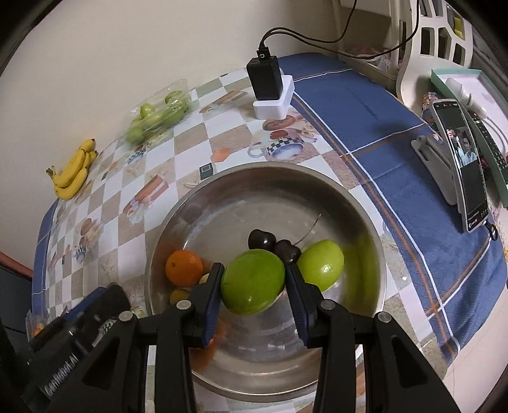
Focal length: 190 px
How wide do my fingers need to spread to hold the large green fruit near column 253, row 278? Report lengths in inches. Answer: ~1.4 inches
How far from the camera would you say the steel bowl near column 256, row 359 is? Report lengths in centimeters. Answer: ~15.5 centimeters
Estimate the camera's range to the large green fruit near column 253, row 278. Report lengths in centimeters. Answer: ~10.0 centimeters
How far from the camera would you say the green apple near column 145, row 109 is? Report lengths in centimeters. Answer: ~37.2 centimeters
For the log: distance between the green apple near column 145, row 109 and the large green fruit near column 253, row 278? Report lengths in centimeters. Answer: ~48.4 centimeters
